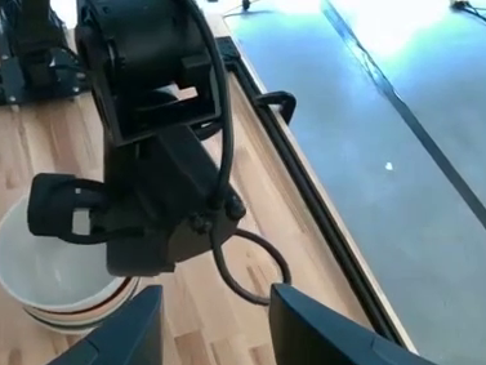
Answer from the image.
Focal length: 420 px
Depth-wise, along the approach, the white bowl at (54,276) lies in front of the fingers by 13.7 in.
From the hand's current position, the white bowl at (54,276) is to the left.
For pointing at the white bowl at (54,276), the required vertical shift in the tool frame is down.
